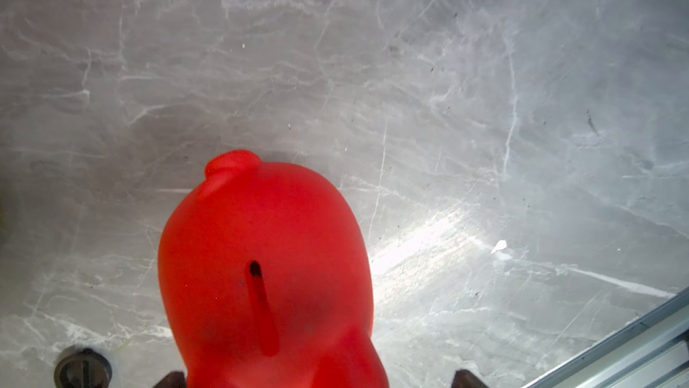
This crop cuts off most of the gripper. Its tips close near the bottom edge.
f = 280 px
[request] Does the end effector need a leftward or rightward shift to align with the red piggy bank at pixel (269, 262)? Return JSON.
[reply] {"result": "left"}
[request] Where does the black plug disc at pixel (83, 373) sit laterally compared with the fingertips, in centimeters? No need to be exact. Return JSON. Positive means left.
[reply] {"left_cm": 17}
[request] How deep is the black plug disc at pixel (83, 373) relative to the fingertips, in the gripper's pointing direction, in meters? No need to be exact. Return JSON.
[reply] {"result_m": 0.07}
